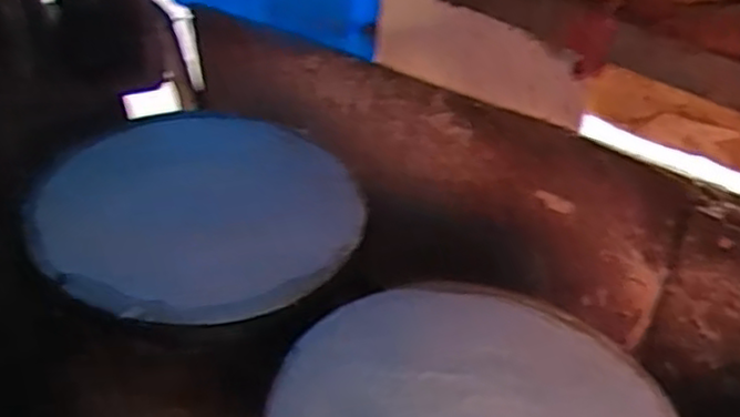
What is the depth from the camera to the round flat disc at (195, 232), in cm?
89.4
